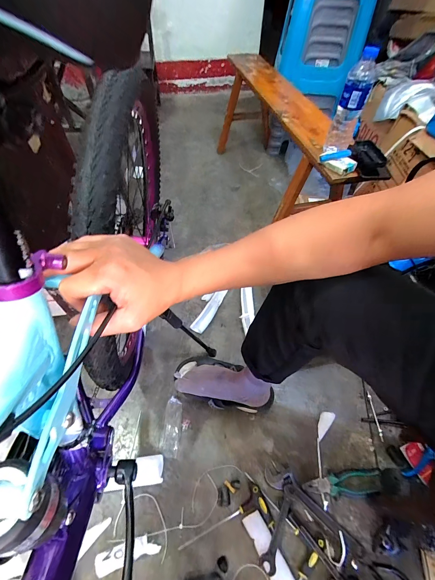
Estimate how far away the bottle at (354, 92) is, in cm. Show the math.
Edges: (372, 46), (335, 151)
True span parallel to the image plane ~ 28.3 cm
Span in the image = sqrt((372 - 335)**2 + (151 - 46)**2) = 111 px
Focal length ~ 270 px
Distance = focal length * true span / span in the image = 270 * 28.3 / 111 = 68.8 cm
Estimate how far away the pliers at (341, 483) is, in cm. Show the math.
Edges: (302, 486), (380, 482)
True span parallel to the image plane ~ 18.3 cm
Span in the image = sqrt((380 - 302)**2 + (486 - 482)**2) = 78 px
Distance = focal length * true span / span in the image = 270 * 18.3 / 78 = 63.3 cm
